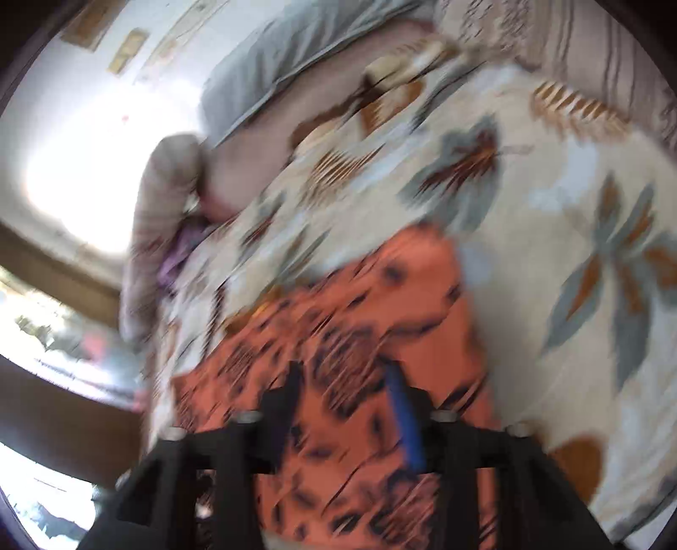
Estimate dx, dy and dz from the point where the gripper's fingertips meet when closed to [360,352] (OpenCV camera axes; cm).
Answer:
(1.2, 0.6, 7.0)

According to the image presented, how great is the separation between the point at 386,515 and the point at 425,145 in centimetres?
37.0

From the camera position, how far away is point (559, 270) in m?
0.137

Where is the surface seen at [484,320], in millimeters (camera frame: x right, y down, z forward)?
(101, 17, 167)

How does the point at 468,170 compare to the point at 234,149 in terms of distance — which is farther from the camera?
the point at 234,149

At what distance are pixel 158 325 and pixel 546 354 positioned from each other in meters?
1.002

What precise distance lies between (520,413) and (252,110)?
60.7cm

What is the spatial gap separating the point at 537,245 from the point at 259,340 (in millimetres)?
298

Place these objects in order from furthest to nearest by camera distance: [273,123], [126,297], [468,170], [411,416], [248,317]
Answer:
[126,297]
[273,123]
[248,317]
[468,170]
[411,416]

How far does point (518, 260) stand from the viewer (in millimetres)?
163

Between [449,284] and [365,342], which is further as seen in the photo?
[365,342]

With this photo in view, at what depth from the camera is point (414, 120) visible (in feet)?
0.999

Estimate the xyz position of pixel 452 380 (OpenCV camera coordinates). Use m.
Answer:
(0.066, 0.050, 0.143)

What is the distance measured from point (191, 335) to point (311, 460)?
1.543 feet

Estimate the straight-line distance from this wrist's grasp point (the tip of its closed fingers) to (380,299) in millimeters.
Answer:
90

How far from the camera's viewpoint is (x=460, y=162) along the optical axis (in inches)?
9.06

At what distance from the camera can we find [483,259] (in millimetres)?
183

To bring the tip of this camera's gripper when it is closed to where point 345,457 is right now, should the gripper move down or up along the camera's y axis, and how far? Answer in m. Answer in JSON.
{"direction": "down", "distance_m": 0.081}

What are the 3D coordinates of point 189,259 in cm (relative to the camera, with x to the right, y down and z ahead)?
(-45.1, -11.3, 66.3)

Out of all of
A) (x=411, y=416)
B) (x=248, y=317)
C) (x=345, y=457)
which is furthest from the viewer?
(x=248, y=317)

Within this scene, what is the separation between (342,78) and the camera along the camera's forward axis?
0.393 m

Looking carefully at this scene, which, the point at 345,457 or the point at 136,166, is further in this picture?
the point at 136,166

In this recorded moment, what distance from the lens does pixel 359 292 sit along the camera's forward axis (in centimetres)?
22.7

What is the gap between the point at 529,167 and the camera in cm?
17.4

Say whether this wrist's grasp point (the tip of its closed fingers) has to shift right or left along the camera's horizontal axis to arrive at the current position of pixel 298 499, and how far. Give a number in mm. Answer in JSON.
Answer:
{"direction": "left", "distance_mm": 39}

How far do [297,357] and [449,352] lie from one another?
14.3 centimetres

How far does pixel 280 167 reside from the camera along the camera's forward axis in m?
0.540
